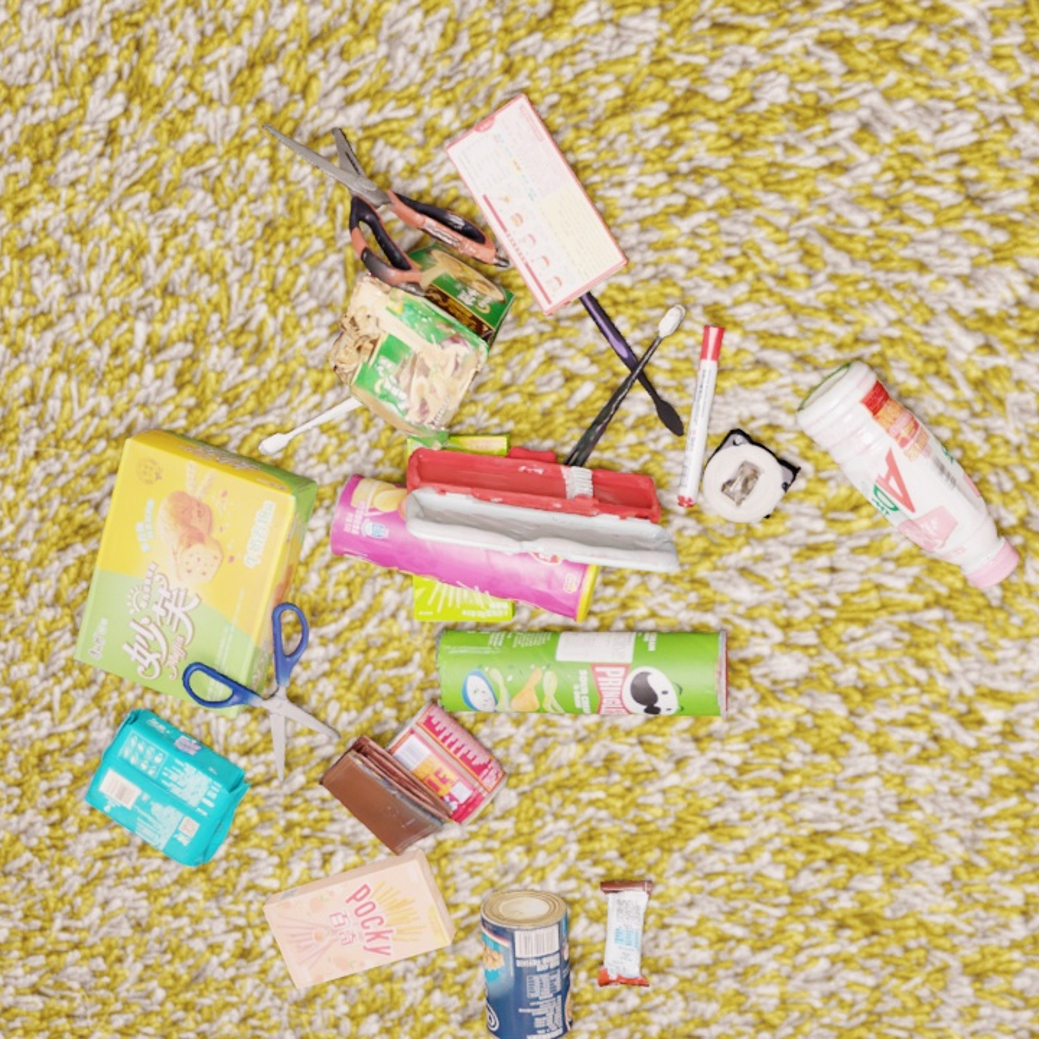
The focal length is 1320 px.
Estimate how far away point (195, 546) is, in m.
1.103
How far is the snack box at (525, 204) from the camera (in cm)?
104.4
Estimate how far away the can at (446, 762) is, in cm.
112.0
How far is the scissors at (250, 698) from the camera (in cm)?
111.9
